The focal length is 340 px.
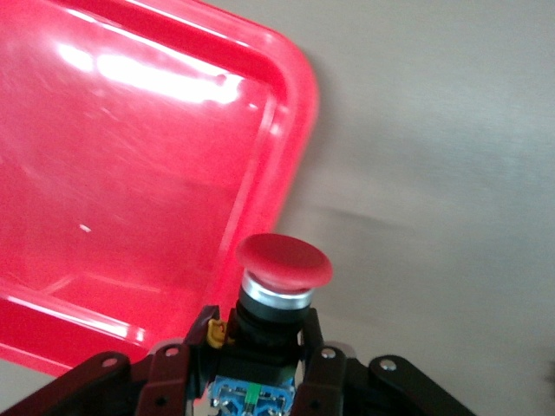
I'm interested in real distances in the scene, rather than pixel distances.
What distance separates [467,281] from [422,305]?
0.115ft

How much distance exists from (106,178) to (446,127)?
0.221 meters

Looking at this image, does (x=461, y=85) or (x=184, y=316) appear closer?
(x=461, y=85)

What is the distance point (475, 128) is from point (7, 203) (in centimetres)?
31.6

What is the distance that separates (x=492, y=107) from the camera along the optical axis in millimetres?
200

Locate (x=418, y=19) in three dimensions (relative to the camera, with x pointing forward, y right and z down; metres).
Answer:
(0.189, 0.078, -0.109)

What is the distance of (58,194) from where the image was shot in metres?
0.229

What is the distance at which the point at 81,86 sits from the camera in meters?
0.207

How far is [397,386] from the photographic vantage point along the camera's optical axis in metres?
0.097

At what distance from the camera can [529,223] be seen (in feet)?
0.720

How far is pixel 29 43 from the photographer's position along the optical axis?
202mm

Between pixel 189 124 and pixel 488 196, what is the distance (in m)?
0.197

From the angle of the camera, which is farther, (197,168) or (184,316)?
(184,316)

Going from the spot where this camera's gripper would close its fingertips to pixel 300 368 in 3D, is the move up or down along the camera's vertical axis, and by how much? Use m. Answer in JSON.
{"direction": "down", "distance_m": 0.018}

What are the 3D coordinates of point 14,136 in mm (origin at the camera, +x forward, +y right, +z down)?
(219, -175, -50)

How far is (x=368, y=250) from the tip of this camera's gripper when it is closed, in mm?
105

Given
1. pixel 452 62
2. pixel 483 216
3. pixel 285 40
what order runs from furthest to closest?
pixel 483 216 → pixel 452 62 → pixel 285 40

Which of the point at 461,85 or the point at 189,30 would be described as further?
the point at 461,85

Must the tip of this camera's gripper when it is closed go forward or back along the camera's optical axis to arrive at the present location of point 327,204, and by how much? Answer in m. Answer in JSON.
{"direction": "forward", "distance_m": 0.060}

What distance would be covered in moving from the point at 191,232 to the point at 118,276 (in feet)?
0.222

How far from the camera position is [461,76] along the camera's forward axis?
0.196m

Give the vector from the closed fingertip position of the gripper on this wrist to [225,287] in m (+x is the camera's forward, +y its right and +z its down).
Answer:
(0.059, -0.026, -0.012)

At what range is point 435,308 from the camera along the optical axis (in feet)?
0.794

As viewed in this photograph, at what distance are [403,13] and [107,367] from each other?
22.0 centimetres

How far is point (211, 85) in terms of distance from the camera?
7.98 inches

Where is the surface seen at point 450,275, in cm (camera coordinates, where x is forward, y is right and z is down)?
(23.4, 11.9, 4.4)

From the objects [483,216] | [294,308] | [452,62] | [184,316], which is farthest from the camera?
[184,316]
